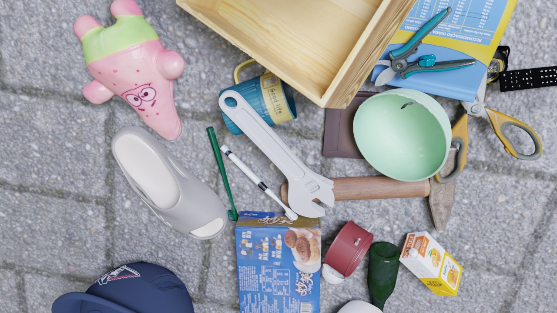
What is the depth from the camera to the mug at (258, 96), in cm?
64.8
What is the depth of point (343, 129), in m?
0.669
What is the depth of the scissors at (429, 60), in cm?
54.8
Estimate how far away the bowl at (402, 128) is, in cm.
61.6
